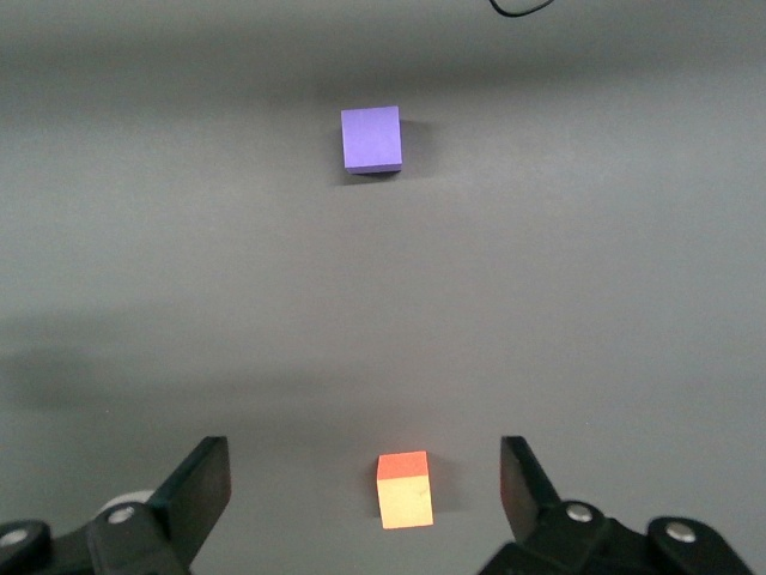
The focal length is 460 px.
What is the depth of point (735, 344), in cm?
56.1
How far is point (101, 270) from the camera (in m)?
0.579
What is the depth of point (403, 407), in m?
0.585
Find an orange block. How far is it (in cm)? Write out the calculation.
Location: (405, 488)
Edge pixels: (378, 492), (430, 488)
Apparent span = √((430 − 378)² + (492 − 488)²) = 52 px
True span ≈ 6.1 cm
Distance = focal length × true span / apparent span = 460 × 6.1 / 52 = 54.0 cm
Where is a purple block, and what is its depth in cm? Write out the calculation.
Location: (370, 139)
Edge pixels: (343, 142), (401, 138)
Apparent span = √((401 − 343)² + (142 − 138)²) = 58 px
True span ≈ 6.3 cm
Distance = focal length × true span / apparent span = 460 × 6.3 / 58 = 50.0 cm
